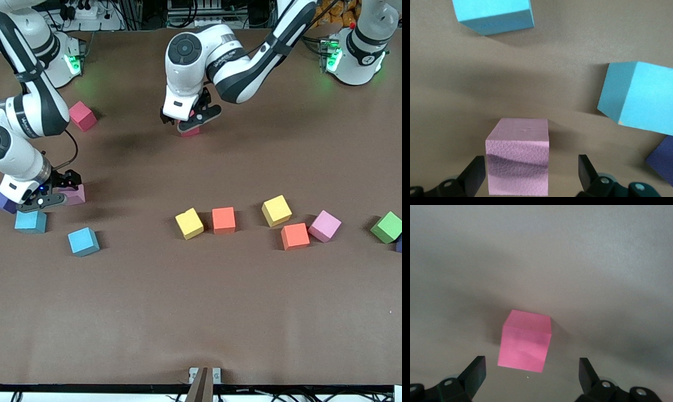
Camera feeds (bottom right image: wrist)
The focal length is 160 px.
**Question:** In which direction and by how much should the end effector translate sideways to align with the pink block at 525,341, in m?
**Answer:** Left: 0.01 meters.

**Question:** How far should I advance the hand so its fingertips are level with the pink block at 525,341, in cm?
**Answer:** 3 centimeters.

